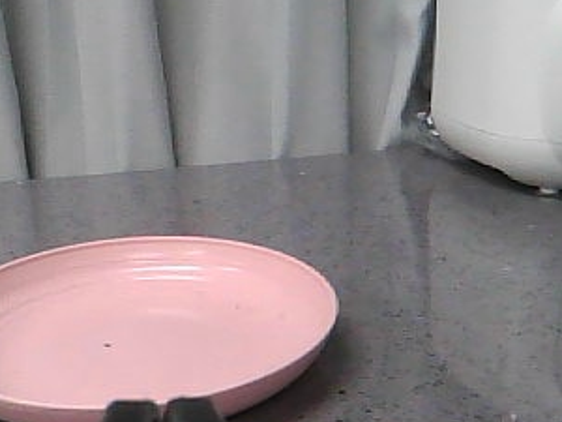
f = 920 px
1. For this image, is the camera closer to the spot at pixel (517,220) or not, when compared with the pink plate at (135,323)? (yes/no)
no
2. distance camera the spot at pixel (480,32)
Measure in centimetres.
Close to 69.3 cm.
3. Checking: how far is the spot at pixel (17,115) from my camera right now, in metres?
Somewhere near 0.785 m.
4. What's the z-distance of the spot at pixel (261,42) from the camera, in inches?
It's about 32.0 in away.
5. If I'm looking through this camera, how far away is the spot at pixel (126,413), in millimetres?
Somewhere near 108 mm.
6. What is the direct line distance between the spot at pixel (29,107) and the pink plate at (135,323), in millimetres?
Around 377 mm, point to point.
